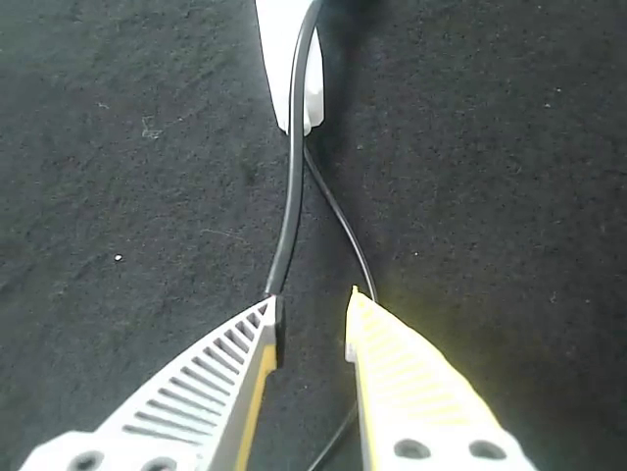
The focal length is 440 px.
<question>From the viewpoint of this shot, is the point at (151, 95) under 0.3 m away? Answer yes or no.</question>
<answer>Yes.</answer>
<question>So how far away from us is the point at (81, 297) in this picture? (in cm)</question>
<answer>Roughly 16.4 cm.</answer>
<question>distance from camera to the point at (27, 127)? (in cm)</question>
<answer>Roughly 19.1 cm from the viewpoint.</answer>
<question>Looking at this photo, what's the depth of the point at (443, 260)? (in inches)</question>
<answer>That's 5.9 in.</answer>
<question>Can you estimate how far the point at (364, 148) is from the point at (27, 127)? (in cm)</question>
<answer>It's about 14.4 cm.</answer>
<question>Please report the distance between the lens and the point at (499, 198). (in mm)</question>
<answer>It's roughly 154 mm from the lens.</answer>
